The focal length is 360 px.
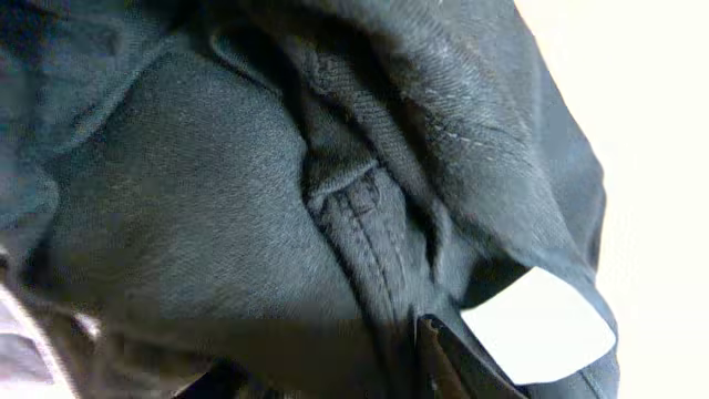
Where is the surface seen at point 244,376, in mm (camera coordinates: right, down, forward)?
(-19, 30, 62)

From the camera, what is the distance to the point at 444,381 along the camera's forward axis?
6.7 cm

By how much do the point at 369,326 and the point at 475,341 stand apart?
0.127ft

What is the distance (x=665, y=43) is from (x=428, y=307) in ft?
0.637

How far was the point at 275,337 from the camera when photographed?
0.080 metres

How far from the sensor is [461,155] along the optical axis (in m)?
0.087

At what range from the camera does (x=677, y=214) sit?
25.2 cm

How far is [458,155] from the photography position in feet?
0.286

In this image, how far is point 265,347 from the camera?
7.6 cm

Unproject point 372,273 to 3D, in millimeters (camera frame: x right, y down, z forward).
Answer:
(4, 16, 82)

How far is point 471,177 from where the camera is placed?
0.088 metres

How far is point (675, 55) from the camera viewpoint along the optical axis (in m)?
0.180

